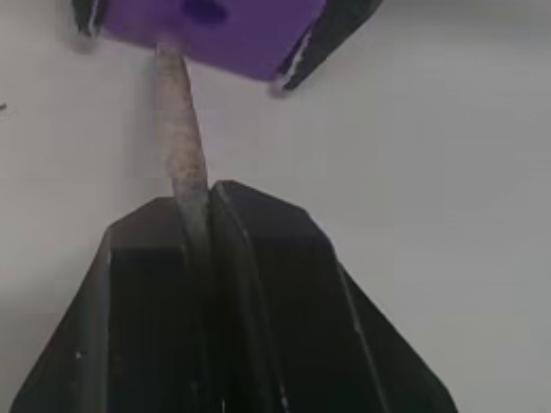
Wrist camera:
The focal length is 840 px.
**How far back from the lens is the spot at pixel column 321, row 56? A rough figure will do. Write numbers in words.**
twelve centimetres

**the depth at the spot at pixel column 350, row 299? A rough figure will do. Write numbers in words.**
seven centimetres

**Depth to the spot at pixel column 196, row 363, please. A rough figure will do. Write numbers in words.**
seven centimetres

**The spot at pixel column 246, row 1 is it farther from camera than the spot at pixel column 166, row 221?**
yes

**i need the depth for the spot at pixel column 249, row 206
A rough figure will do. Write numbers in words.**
nine centimetres

